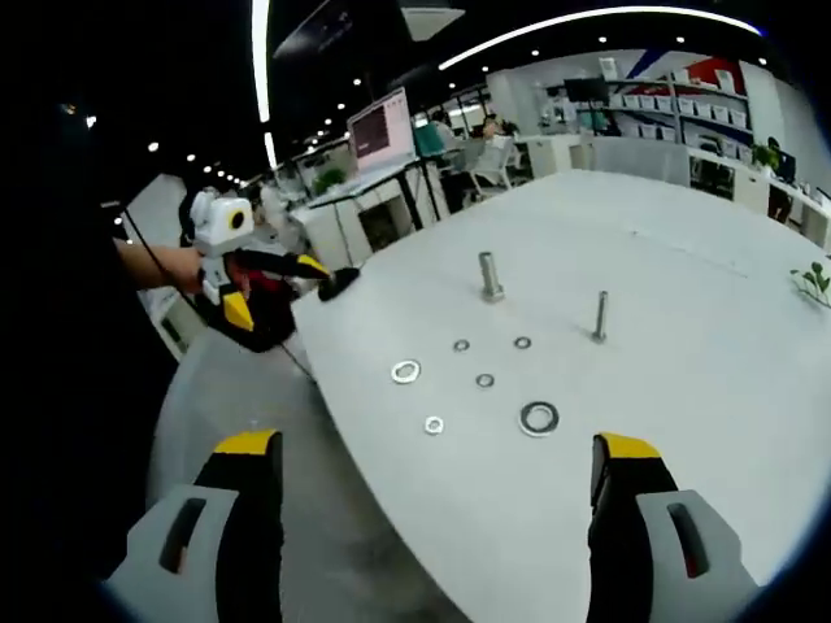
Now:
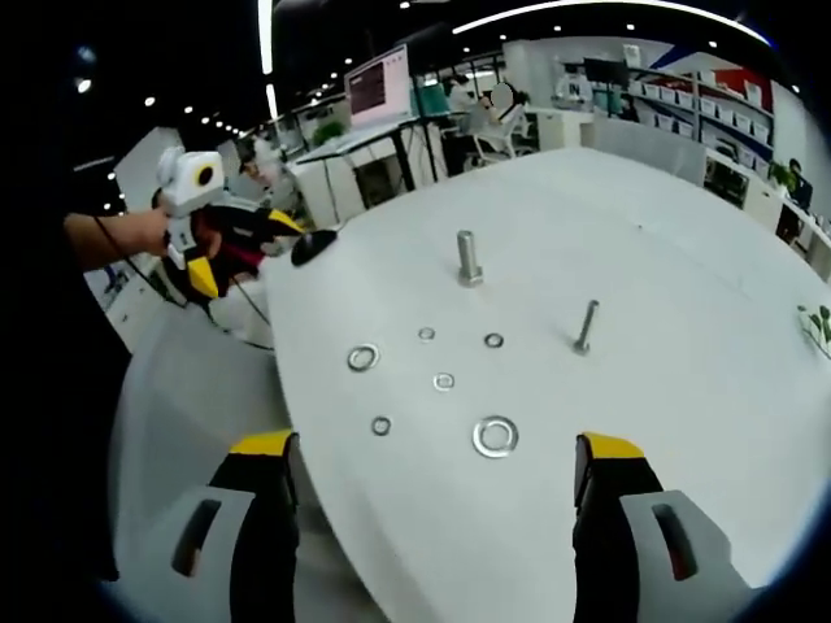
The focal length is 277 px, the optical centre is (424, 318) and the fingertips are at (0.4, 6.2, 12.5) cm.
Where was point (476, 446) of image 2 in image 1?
[523, 429]
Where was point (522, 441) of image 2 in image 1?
[562, 420]
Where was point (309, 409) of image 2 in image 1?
[360, 422]
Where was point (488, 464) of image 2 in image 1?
[534, 444]
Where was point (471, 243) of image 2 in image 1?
[492, 263]
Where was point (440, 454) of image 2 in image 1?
[491, 442]
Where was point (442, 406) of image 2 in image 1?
[485, 402]
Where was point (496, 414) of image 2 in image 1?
[537, 401]
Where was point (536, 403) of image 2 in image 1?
[569, 387]
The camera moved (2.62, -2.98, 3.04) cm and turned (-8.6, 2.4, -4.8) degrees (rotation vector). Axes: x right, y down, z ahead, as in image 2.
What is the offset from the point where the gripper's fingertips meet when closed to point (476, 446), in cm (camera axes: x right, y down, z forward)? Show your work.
Same point in image 1: (523, 429)
Lens distortion: small
With the camera's turn undone = (523, 429) rotated by (8.6, -2.4, 4.8) degrees = (498, 389)
Disparity in y = 389 - 446 = -57 px
Pixels from centre = 389 - 318 = 71 px
Depth = (focal length * move down - pixels from centre * move ahead) / disparity = (277 * (-2.98) - 71 * 3.04) / (-57) = (-825.46 - 215.84) / (-57) = -1041.3 / (-57) = 18.3 cm
Right of the camera ≈ 3.8 cm
Down from the camera ≈ 9.3 cm
From the fingertips = (right, down, depth) - fingertips = (3.8, 9.3, 18.3) - (0.4, 6.2, 12.5) = (3.4, 3.1, 5.8) cm
Is that point where the fingertips would close? no
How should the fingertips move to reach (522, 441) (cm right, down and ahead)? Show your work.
Same point in image 1: (562, 420)
Lens distortion: significant, but it mostly cancels in the depth
With the camera's turn undone = (562, 420) rotated by (8.6, -2.4, 4.8) degrees = (535, 383)
Disparity in y = 383 - 441 = -58 px
Pixels from centre = 383 - 318 = 65 px
Depth = (focal length * move down - pixels from centre * move ahead) / disparity = (277 * (-2.98) - 65 * 3.04) / (-58) = (-825.46 - 197.6) / (-58) = -1023.06 / (-58) = 17.6 cm
Right of the camera ≈ 7.1 cm
Down from the camera ≈ 8.9 cm
From the fingertips = (right, down, depth) - fingertips = (7.1, 8.9, 17.6) - (0.4, 6.2, 12.5) = (6.7, 2.7, 5.1) cm
Is that point where the fingertips would close? no
